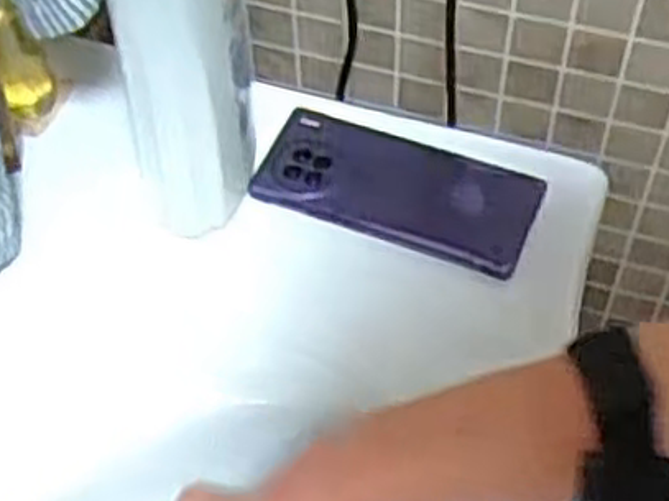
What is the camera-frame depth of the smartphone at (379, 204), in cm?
66.2
